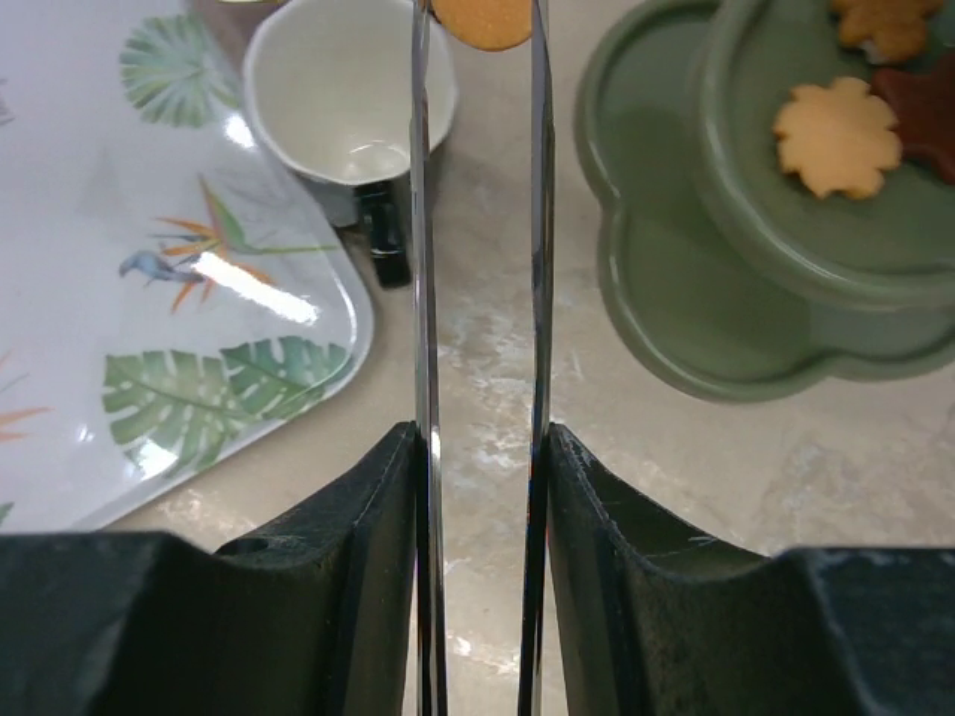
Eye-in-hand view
How close are the fingertips to the brown biscuit @ (890, 26), distance-wise? No need to be exact. Answer: roughly 21 centimeters
if the hand moves 30 centimeters straight ahead, does it still fall short of the leaf-patterned tray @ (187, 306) Answer: no
Should you shift left or right to be lined up with the leaf-patterned tray? Answer: Should be left.
